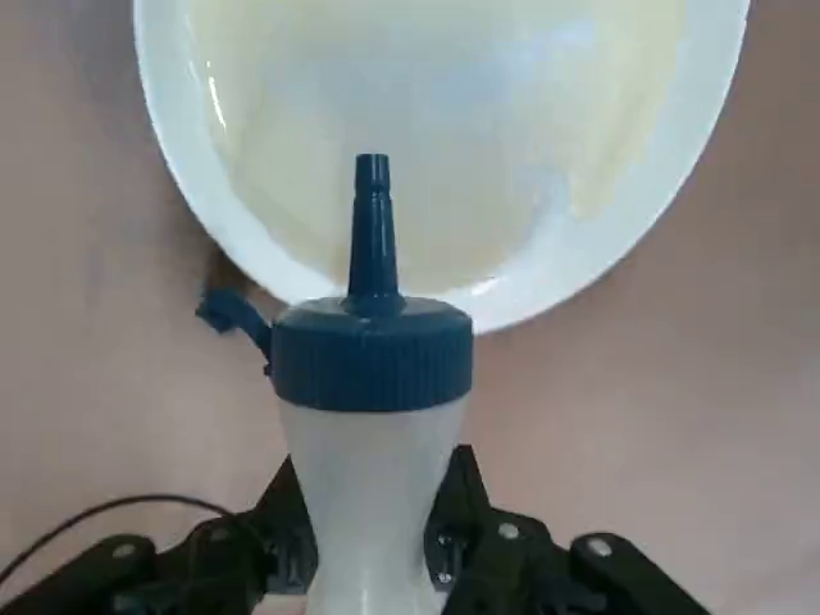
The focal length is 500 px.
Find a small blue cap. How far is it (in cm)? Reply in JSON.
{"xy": [374, 349], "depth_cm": 9.1}
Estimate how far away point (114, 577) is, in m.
0.09
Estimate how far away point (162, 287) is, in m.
0.19
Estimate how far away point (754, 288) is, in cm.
26.0
